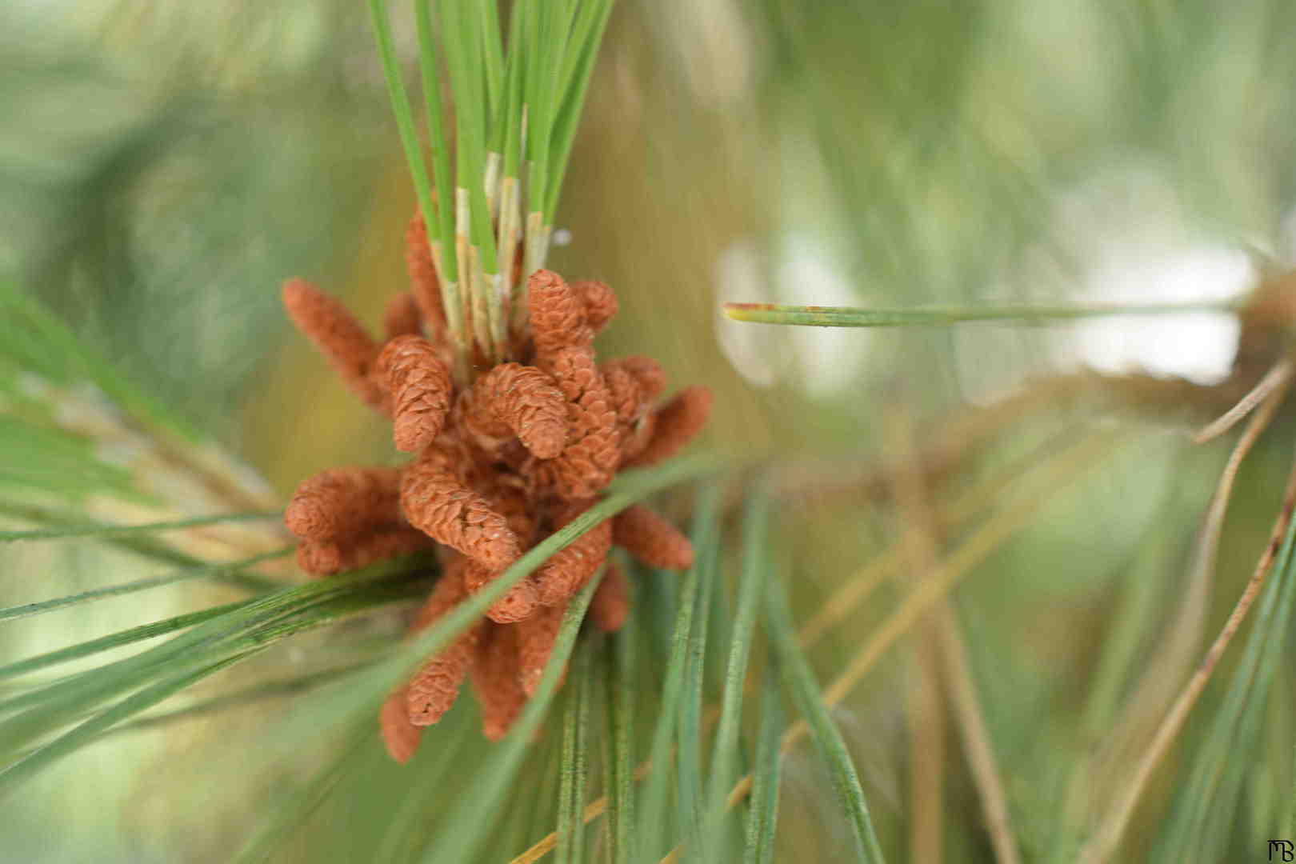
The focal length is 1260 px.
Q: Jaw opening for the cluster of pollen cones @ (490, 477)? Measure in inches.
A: That'd be about 1.7 inches.
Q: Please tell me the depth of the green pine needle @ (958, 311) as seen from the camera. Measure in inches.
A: Depth: 6.0 inches.
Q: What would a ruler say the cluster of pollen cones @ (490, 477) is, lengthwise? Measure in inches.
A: Around 2.4 inches long.
